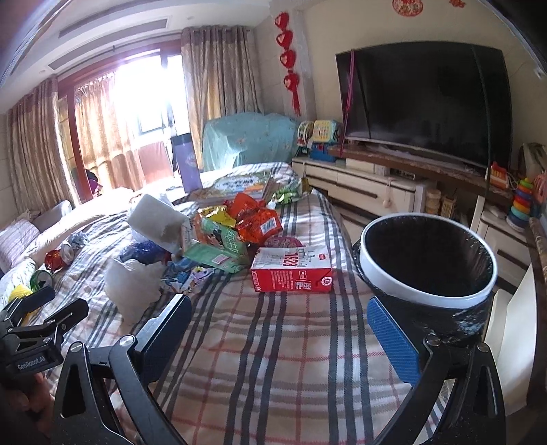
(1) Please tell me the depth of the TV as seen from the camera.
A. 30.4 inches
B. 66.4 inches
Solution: A. 30.4 inches
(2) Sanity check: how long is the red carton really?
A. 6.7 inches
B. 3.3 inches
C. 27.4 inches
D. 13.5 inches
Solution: B. 3.3 inches
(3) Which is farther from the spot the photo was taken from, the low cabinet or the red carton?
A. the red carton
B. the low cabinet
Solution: B. the low cabinet
